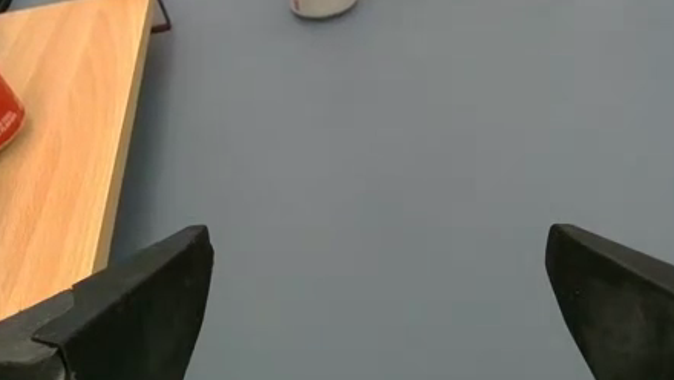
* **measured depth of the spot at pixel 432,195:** 0.321 meters
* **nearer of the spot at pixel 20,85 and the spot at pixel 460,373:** The spot at pixel 460,373
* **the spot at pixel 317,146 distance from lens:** 0.366 meters
